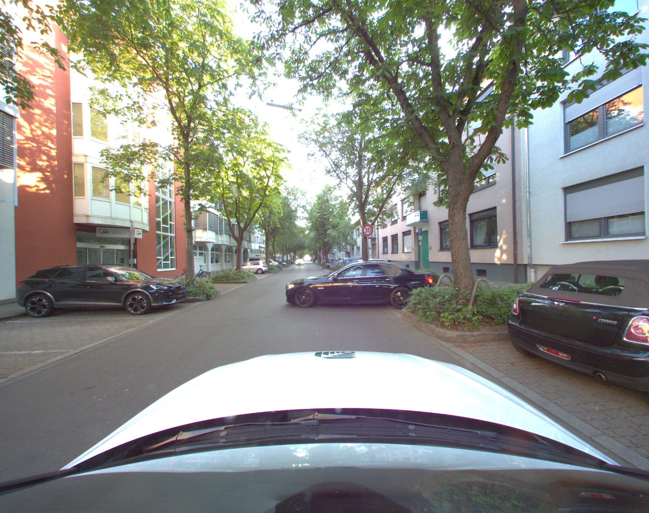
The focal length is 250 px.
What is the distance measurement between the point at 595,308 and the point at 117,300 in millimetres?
10694

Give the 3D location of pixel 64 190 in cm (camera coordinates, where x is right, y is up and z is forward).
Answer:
(-1188, 300, 1173)

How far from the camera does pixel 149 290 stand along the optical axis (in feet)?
25.4

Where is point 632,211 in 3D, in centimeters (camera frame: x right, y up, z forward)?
(864, 125, 669)

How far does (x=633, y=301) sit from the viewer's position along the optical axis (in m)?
2.43

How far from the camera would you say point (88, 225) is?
12927 mm

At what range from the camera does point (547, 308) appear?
309 centimetres

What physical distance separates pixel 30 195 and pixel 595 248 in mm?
20628

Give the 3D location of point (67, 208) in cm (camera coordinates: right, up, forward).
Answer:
(-1190, 220, 1191)

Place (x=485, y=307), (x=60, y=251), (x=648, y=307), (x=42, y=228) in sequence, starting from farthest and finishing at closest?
(x=60, y=251) > (x=42, y=228) > (x=485, y=307) > (x=648, y=307)

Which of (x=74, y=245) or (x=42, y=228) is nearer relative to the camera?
(x=42, y=228)

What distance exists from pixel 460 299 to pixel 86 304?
1027cm

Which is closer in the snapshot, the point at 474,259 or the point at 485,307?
the point at 485,307

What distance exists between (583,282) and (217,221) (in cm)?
2840

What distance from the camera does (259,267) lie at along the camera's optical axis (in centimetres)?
2861

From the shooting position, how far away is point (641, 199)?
6429 mm

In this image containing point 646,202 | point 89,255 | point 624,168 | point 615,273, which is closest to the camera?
point 615,273

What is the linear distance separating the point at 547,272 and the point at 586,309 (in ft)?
2.93

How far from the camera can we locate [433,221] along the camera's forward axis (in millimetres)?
17520

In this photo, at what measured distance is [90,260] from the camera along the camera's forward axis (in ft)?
53.7

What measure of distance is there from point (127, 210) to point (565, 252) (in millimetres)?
20000

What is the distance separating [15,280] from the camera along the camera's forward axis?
9.48 metres

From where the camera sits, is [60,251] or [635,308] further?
[60,251]
